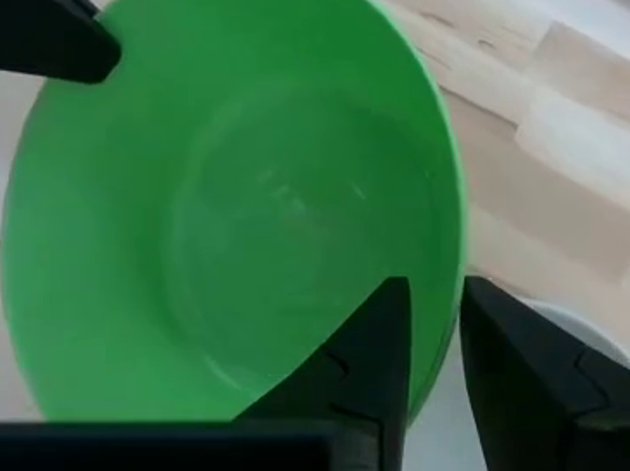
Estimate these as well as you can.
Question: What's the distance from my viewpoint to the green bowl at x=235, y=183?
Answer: 16.3 centimetres.

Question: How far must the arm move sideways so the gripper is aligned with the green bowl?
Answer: 5.6 centimetres to the left.

